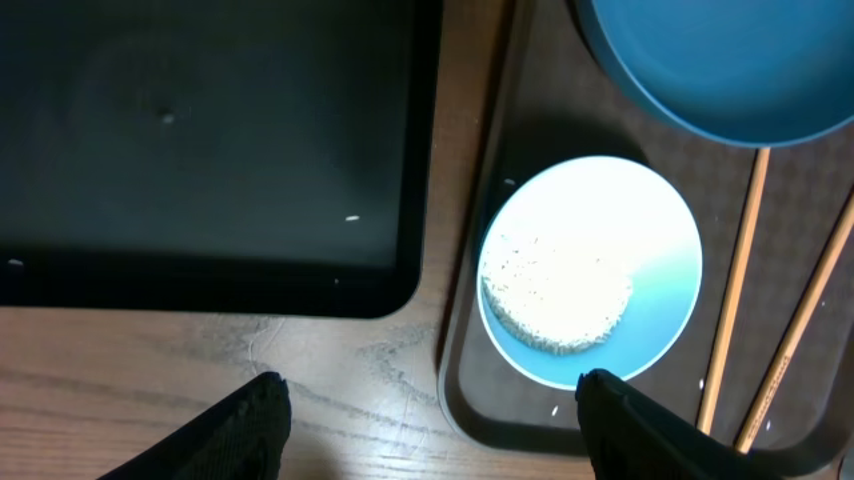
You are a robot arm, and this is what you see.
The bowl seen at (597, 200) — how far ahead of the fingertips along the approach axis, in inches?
6in

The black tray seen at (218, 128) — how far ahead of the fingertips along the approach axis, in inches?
6in

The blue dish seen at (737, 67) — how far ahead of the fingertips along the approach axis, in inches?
8in

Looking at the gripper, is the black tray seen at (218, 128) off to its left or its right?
Left

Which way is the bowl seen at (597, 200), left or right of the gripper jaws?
Right

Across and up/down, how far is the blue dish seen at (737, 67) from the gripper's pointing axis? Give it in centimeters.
Right by 19cm, up by 5cm

